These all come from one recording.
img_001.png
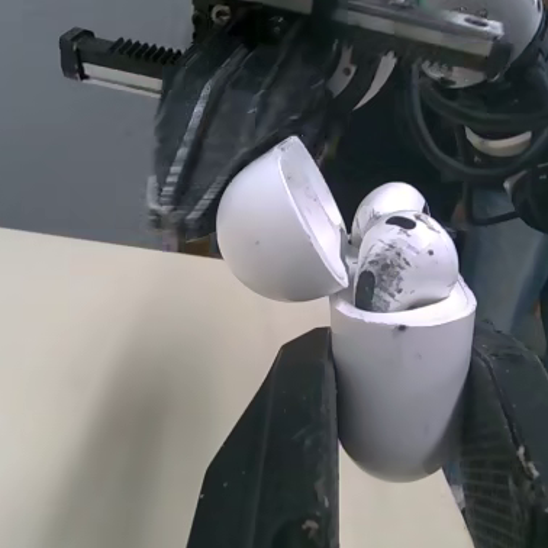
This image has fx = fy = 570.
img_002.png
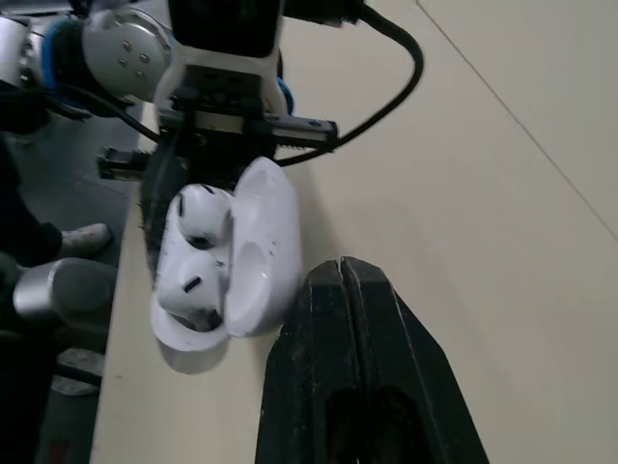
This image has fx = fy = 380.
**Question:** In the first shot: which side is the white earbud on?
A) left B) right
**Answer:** B)

